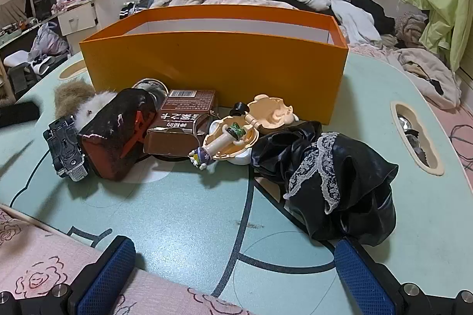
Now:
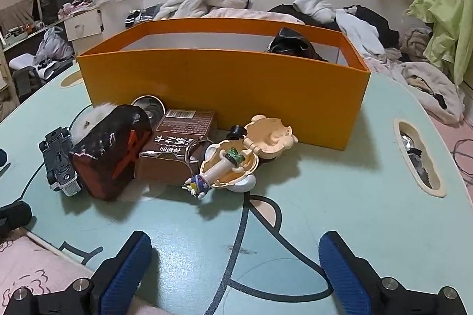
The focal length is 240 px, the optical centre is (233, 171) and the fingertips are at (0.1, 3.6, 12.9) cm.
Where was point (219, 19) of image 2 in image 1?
[216, 5]
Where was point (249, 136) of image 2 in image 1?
[251, 113]
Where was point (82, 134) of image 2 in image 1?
[86, 120]
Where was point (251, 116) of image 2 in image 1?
[254, 96]
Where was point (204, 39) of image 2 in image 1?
[202, 24]
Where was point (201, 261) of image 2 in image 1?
[210, 237]
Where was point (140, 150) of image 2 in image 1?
[148, 128]
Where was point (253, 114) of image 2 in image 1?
[255, 93]
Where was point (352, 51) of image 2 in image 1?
[337, 32]
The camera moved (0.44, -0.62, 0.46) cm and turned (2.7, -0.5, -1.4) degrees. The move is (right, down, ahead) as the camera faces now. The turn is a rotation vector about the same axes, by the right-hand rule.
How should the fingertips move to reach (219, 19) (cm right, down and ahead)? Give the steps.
Match in image 1: (216, 5)
Lens distortion: too large to triangulate
Depth by eye ≈ 23.3 cm
Right of the camera ≈ -1.6 cm
Down from the camera ≈ -17.4 cm
Offset = (right, down, depth) − fingertips = (-1.6, -17.4, 23.3) − (0.1, 3.6, 12.9) = (-1.7, -21.0, 10.4) cm
If I closed now, would that point be between the fingertips? no
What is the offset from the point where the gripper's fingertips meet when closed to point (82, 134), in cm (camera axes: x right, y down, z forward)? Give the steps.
Match in image 1: (86, 120)
Lens distortion: too large to triangulate
Depth by eye ≈ 14.8 cm
Right of the camera ≈ -11.1 cm
Down from the camera ≈ -2.7 cm
Offset = (right, down, depth) − fingertips = (-11.1, -2.7, 14.8) − (0.1, 3.6, 12.9) = (-11.2, -6.3, 1.9) cm
If I closed now, would that point be between the fingertips? no
